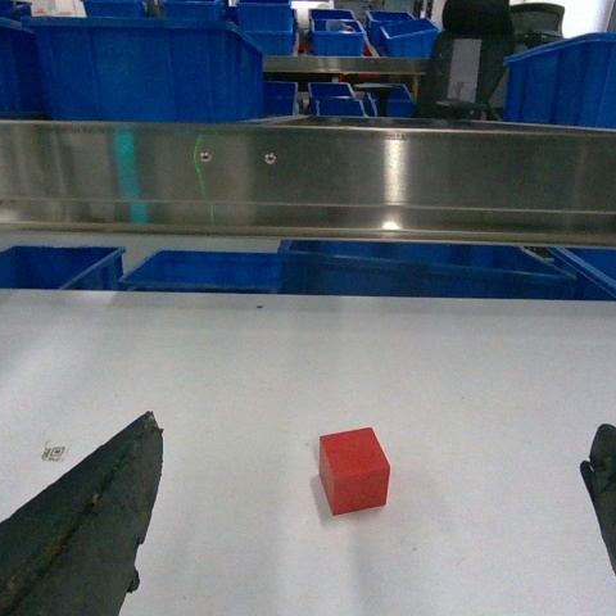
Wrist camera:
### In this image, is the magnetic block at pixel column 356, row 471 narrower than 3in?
Yes.

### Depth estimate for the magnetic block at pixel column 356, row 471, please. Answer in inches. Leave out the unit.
11.8

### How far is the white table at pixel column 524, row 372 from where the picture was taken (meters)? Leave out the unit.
0.445

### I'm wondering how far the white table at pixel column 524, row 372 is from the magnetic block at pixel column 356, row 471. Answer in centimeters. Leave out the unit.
21.6

